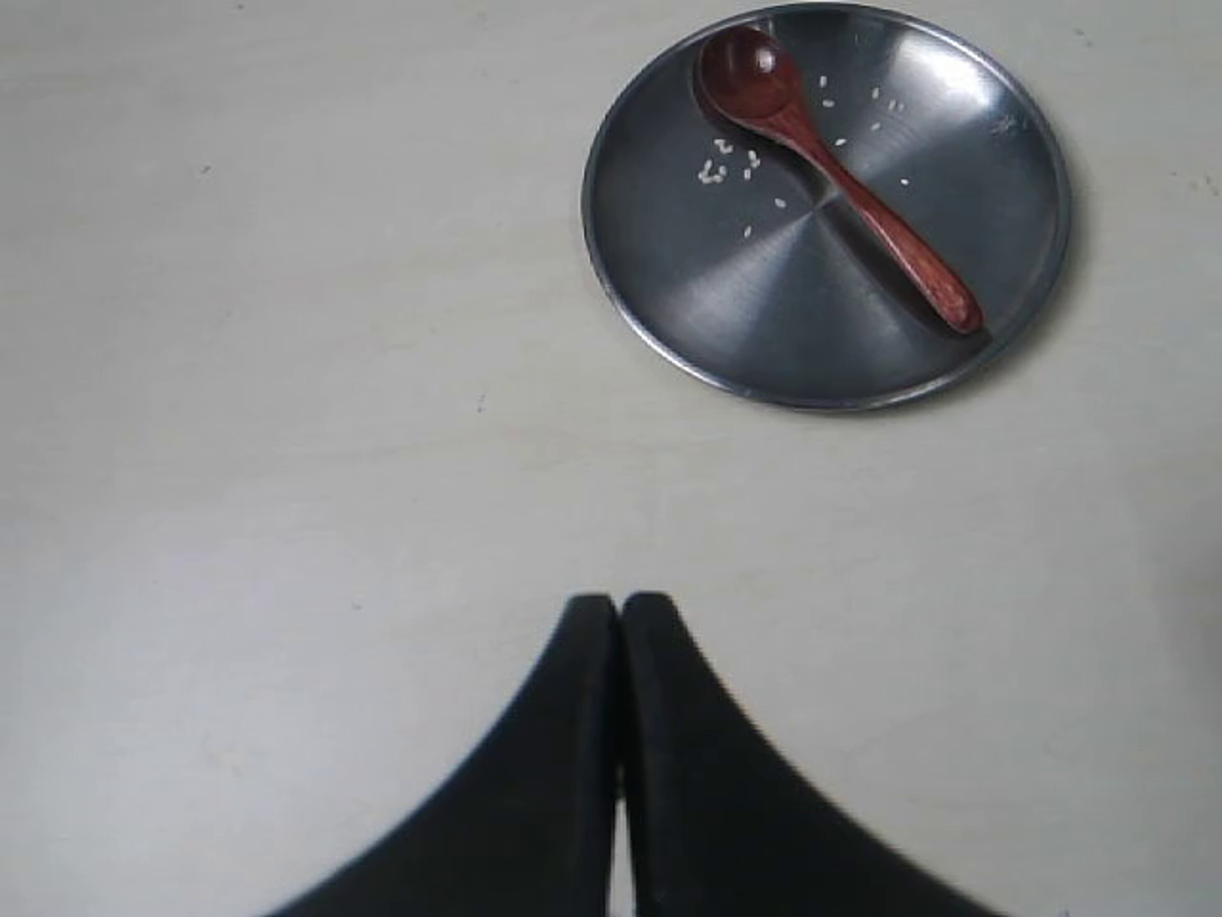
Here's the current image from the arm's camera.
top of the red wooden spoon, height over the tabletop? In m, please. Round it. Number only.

0.02

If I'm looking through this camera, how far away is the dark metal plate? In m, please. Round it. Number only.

0.41

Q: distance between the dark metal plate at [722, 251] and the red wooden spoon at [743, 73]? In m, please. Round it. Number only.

0.09

